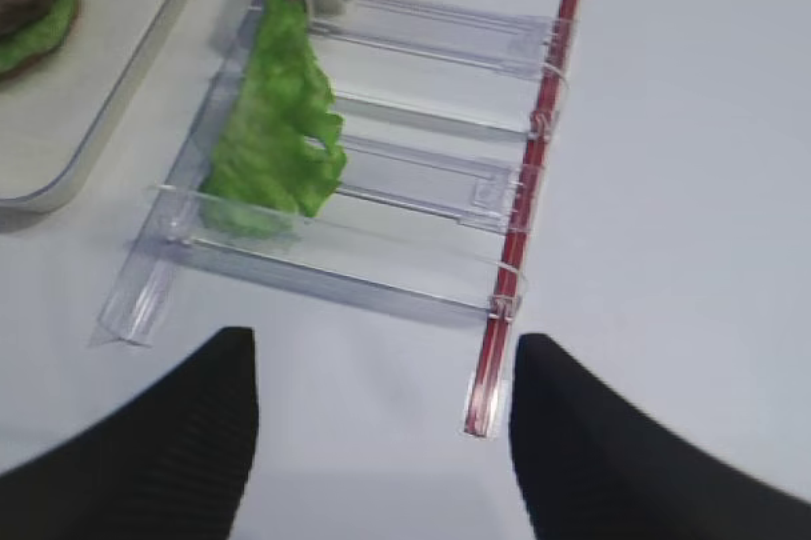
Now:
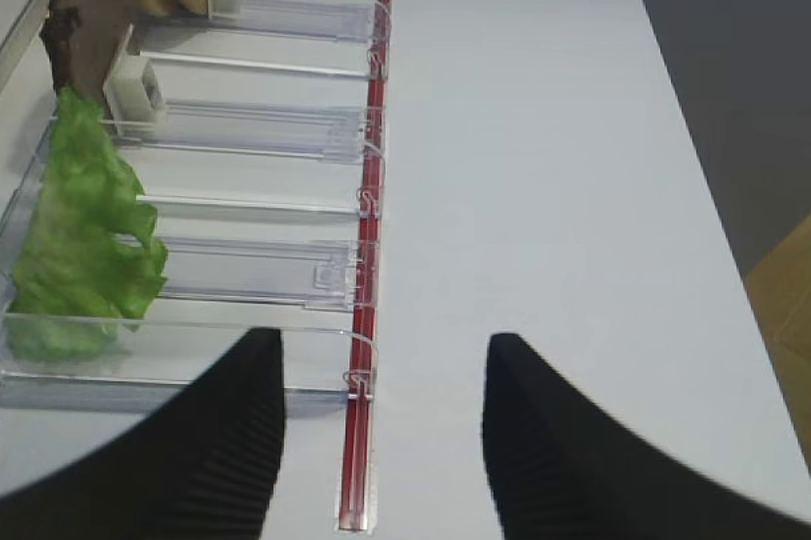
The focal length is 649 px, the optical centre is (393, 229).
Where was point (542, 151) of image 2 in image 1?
[745, 92]
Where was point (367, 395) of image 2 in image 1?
[507, 318]
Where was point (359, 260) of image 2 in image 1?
[520, 184]
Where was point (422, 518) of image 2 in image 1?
hidden
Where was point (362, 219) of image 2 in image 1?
[530, 140]
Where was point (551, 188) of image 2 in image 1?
[746, 136]
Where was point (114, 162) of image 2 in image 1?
[311, 69]
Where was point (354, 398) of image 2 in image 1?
[494, 317]
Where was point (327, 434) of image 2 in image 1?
[465, 344]
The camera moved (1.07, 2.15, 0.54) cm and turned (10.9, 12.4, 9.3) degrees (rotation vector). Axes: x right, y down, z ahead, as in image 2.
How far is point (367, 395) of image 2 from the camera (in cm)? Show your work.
In image 1: (507, 318)
Lens distortion: small
With the camera's turn undone = (507, 318) rotated by (-10.9, -12.4, -9.3) degrees = (391, 437)
Parallax in y = 437 - 395 = 42 px
Pixels from centre = 437 - 229 = 208 px
Depth = (focal length * move down - pixels from centre * move ahead) / parallax = (649 * 2.15 - 208 * 0.54) / 42 = (1395.35 - 112.32) / 42 = 1283.03 / 42 = 30.5 cm
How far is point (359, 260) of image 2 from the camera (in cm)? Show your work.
In image 1: (520, 184)
Lens distortion: small
With the camera's turn undone = (520, 184) rotated by (-10.9, -12.4, -9.3) degrees = (380, 299)
Parallax in y = 299 - 260 = 39 px
Pixels from centre = 299 - 229 = 70 px
Depth = (focal length * move down - pixels from centre * move ahead) / parallax = (649 * 2.15 - 70 * 0.54) / 39 = (1395.35 - 37.8) / 39 = 1357.55 / 39 = 34.8 cm
